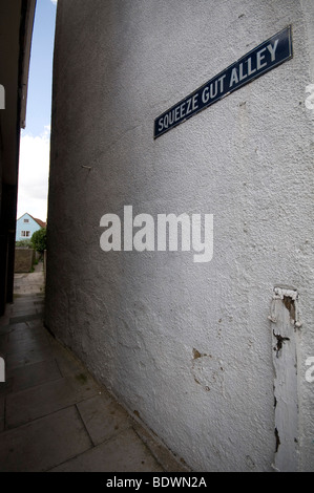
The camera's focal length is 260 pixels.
depth from camera for the blue street sign at (228,81)
Measure in m. Tell me briefly. Answer: About 1.31 meters from the camera.
Which has the larger depth value, the spot at pixel (298,62) or the spot at pixel (188,174)? Tell me briefly. Answer: The spot at pixel (188,174) is more distant.
Camera-to-spot at pixel (196,391) range in m? Tell me briefly. Answer: Roughly 1.42 meters from the viewpoint.
Distance of the spot at pixel (201,263) from the lens in m? Tell me briefly. Answer: The depth is 1.44 meters.
